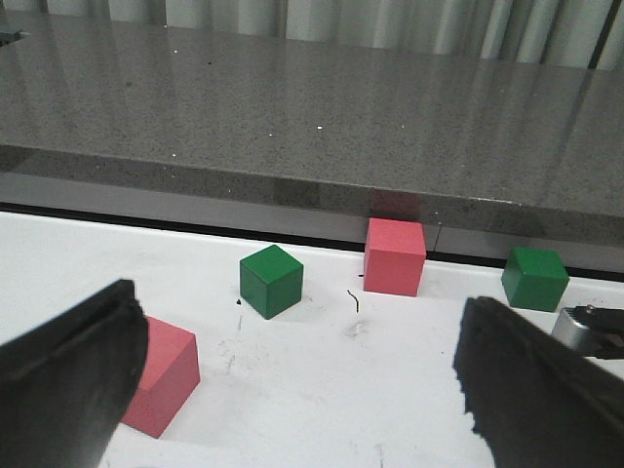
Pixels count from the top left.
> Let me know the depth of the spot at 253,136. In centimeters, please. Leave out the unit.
63.7
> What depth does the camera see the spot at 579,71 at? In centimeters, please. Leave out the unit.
101.4
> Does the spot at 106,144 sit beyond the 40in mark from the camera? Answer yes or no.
no
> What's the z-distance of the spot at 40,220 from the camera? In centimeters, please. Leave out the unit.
61.0
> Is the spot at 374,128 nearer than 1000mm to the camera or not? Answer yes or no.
yes
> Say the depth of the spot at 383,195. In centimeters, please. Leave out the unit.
54.9
